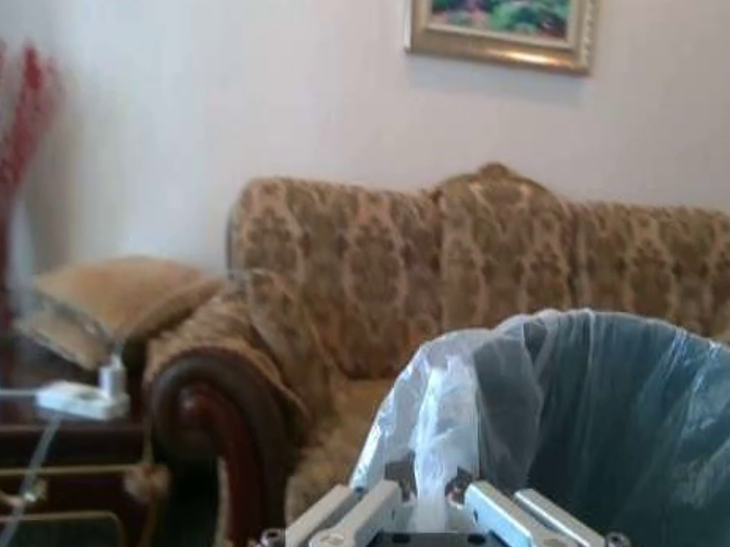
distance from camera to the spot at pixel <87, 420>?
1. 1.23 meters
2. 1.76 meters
1. 1.23 meters

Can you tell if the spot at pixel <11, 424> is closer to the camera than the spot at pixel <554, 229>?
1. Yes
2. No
1. Yes

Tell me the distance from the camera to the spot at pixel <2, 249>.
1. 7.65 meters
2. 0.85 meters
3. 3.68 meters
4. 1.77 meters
4. 1.77 meters

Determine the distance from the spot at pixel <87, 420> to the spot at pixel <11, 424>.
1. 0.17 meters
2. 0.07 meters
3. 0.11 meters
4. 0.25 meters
1. 0.17 meters

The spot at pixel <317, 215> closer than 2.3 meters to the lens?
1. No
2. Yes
2. Yes

